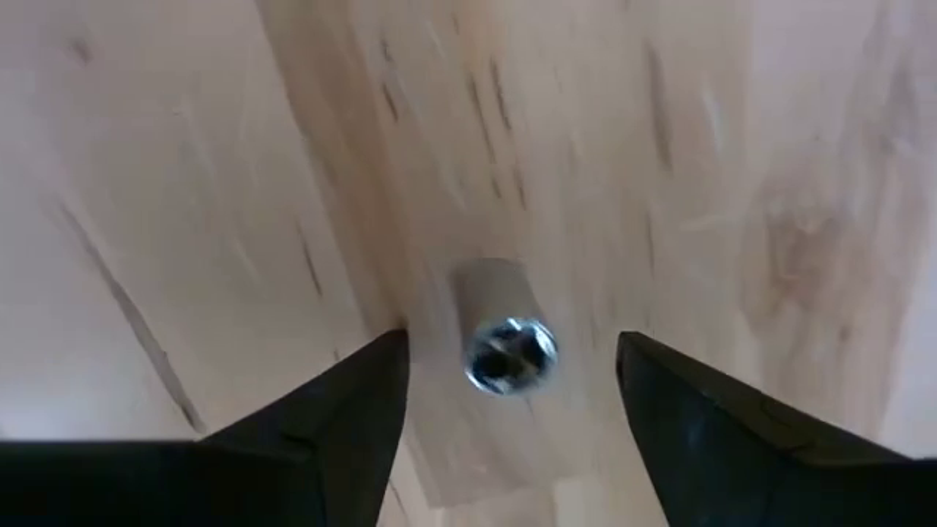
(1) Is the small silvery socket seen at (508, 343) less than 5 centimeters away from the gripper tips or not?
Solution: yes
